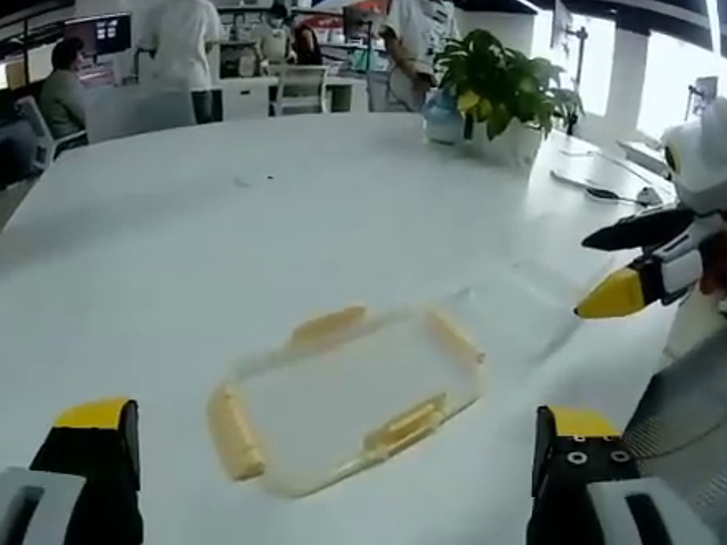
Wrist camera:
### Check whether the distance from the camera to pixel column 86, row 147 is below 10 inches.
No

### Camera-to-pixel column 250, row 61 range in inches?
158.2 inches

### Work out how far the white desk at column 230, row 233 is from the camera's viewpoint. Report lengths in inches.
15.8 inches

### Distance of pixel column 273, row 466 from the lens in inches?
7.2 inches

